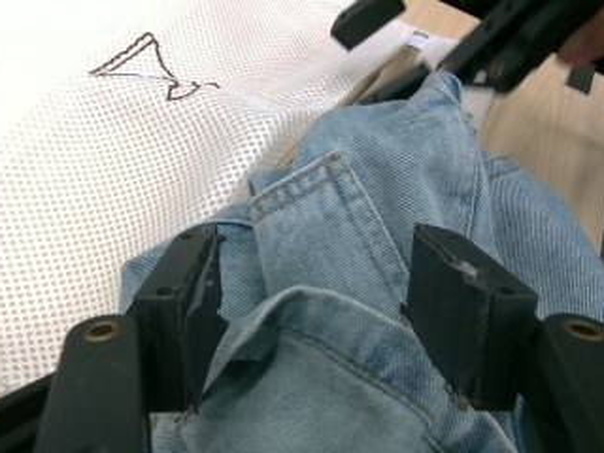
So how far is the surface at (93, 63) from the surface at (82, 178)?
About 10.7 centimeters
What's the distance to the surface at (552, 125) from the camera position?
About 33.6 centimeters
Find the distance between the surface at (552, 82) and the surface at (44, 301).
About 41.3 centimeters
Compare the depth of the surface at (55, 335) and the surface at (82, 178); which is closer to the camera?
The surface at (55, 335)
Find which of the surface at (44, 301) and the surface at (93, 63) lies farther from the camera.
The surface at (93, 63)
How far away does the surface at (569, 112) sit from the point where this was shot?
About 34.6 centimeters
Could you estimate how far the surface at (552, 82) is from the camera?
About 36.1 centimeters
